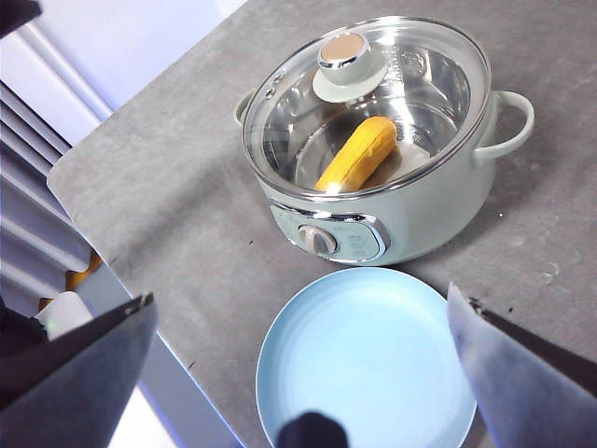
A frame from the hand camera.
how much further forward from the jaw tips to the corn at x=371, y=142
Use m. Approx. 0.324m.
how much further forward from the jaw tips to the lid at x=415, y=72
Use m. Approx. 0.368m.
Is the corn at x=371, y=142 rightward of where the gripper currently is? True or false? True.
Is the plate at x=359, y=352 within a radius of 0.078m around the gripper fingertips? True or false? True.
How far must the end effector travel sideways and vertically to aim directly at the lid at x=415, y=72 (m)? Right by 0.119m, up by 0.059m.
